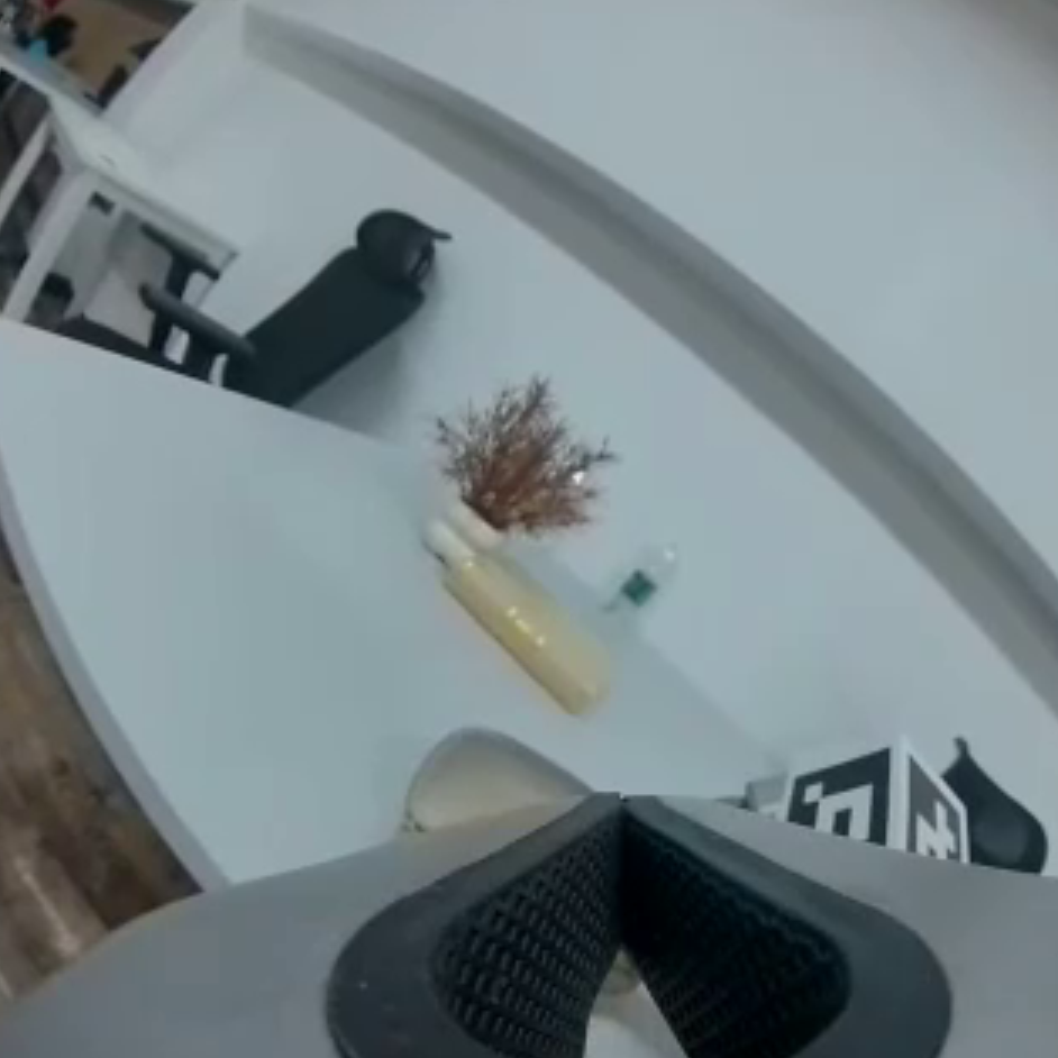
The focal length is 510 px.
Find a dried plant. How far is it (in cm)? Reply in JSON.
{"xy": [517, 466], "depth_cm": 60.5}
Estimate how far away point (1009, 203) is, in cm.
84.8
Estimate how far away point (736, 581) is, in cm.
109.5
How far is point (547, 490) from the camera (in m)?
0.632
